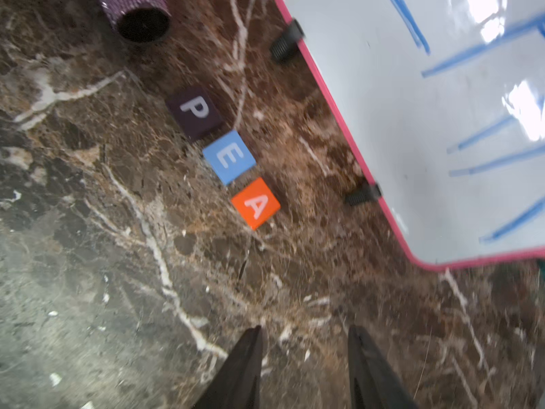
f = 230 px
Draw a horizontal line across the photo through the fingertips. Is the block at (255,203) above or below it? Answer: The block at (255,203) appears above the fingertips in the photo.
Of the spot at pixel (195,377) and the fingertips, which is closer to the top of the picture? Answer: The fingertips are closer to the top edge than the spot at pixel (195,377).
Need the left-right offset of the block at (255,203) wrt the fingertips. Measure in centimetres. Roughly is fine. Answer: 4 centimetres left, roughly.
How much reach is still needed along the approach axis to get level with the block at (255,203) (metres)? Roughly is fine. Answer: 0.11 metres from the fingertips.
